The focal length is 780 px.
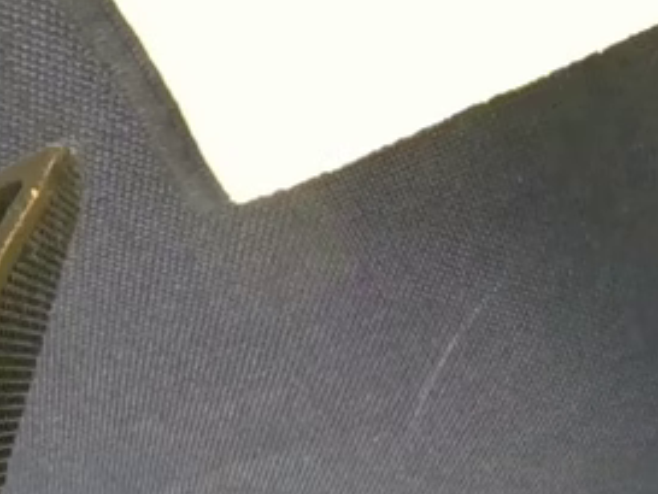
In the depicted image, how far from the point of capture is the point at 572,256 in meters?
0.186

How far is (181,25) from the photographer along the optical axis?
5.97 inches

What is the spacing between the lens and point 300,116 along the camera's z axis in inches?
6.34

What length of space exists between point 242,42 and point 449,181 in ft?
0.180

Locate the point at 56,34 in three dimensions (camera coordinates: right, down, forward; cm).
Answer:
(-5.5, -4.3, 15.5)

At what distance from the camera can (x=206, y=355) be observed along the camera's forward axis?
208 mm

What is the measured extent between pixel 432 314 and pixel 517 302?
0.069 ft

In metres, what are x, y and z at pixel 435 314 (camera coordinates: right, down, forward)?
(0.027, 0.017, 0.198)

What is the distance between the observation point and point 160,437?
0.750 feet

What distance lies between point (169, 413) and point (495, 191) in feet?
0.369

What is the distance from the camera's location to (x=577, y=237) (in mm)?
182

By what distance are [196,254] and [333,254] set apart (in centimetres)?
3.3

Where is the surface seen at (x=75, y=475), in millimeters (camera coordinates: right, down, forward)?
(-80, 72, 241)

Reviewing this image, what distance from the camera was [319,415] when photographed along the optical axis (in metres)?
0.221

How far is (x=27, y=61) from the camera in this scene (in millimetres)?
159

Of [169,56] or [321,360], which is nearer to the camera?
[169,56]

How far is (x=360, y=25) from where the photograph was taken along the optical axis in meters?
0.150

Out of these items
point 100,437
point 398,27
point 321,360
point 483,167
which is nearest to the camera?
point 398,27

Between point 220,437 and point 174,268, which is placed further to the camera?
point 220,437

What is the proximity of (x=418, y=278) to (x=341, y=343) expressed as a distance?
2.9 cm

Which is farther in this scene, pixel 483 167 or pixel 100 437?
pixel 100 437

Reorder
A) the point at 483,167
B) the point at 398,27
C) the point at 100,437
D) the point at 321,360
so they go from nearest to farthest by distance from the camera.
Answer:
the point at 398,27
the point at 483,167
the point at 321,360
the point at 100,437
